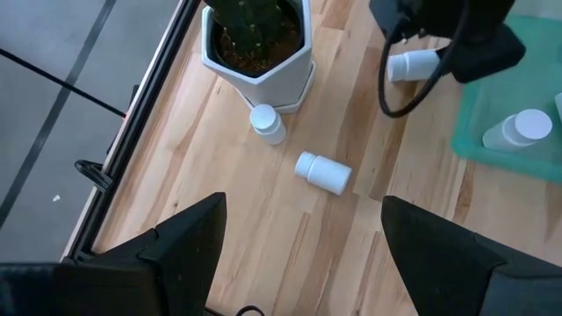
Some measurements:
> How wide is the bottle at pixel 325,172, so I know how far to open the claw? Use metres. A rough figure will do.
0.04 metres.
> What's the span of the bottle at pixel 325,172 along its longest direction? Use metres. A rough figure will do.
0.07 metres.
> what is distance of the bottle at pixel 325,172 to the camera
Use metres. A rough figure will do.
0.38 metres.
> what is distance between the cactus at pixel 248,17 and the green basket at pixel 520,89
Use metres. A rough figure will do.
0.38 metres.
